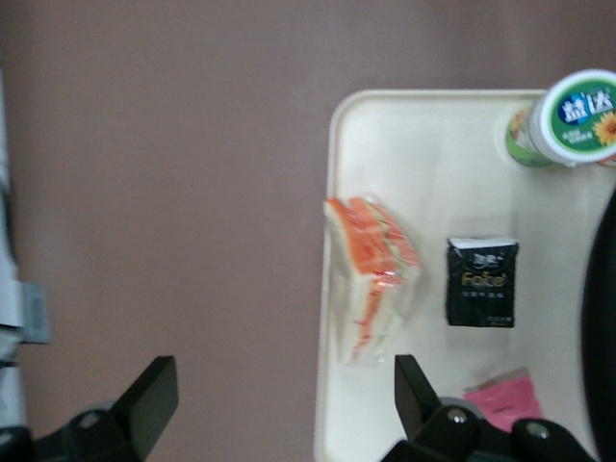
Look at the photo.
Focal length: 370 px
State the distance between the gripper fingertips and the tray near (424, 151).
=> About 23.5 cm.
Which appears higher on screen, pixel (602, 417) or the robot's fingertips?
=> The robot's fingertips.
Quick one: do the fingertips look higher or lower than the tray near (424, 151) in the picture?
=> Lower.
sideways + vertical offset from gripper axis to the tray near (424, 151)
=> Right: 10.7 cm, up: 10.1 cm.
